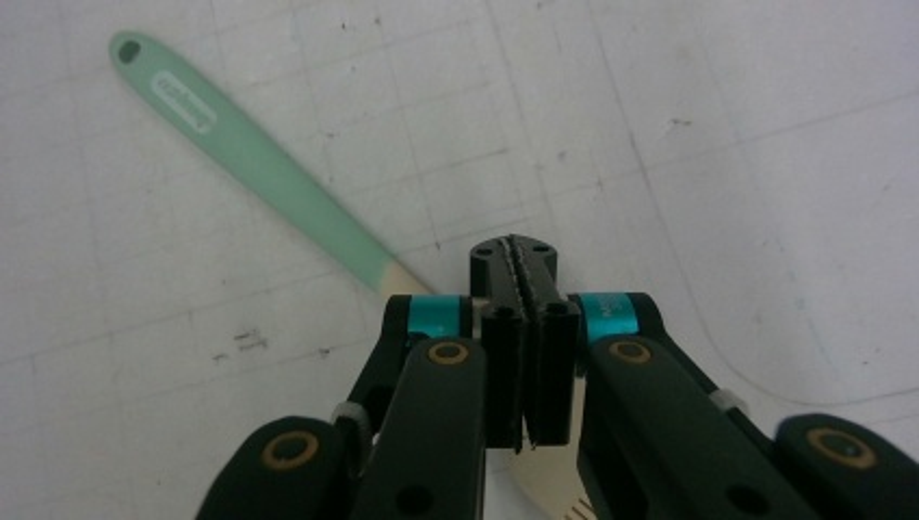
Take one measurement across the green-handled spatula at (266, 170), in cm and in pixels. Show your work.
Actual size ≈ 1.4 cm
Edge pixels: (250, 189), (284, 150)
Size in pixels = √((284 − 250)² + (189 − 150)²) = 52 px
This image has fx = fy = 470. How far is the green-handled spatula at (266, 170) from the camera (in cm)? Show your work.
Distance from the camera = focal length × actual size / size in pixels = 470 × 1.4 / 52 = 12.7 cm
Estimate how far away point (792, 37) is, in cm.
12.0
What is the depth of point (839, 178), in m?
0.115
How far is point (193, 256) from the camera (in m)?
0.129
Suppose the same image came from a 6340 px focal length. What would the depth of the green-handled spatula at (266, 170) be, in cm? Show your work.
Distance from the camera = focal length × actual size / size in pixels = 6340 × 1.4 / 52 = 170.7 cm
